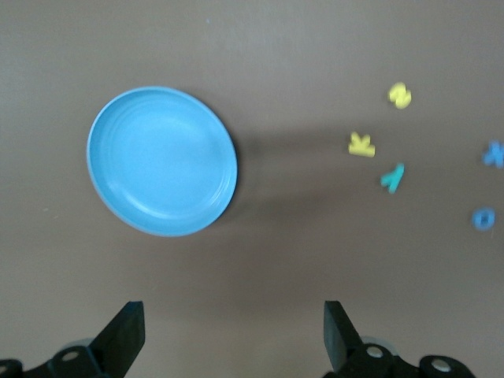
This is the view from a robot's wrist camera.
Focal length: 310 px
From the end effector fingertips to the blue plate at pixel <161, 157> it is 29 centimetres.
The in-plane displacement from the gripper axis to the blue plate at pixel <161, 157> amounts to 11 centimetres to the left and 9 centimetres up.
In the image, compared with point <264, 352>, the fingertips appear higher.
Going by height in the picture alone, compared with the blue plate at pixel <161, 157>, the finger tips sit lower.
